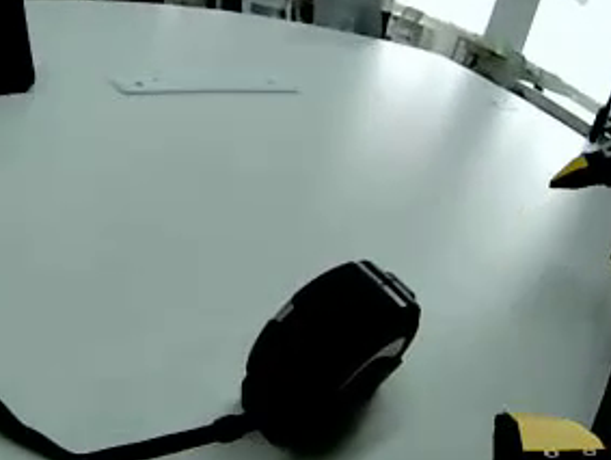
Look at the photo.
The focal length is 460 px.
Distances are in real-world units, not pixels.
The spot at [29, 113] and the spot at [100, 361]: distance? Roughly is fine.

about 30 centimetres

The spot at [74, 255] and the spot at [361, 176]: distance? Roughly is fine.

about 32 centimetres

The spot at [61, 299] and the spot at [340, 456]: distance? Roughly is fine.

about 18 centimetres

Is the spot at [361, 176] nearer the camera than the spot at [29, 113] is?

no

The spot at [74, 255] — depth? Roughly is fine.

about 27 centimetres

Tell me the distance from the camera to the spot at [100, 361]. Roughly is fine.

about 22 centimetres

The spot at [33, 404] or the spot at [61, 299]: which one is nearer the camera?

the spot at [33, 404]

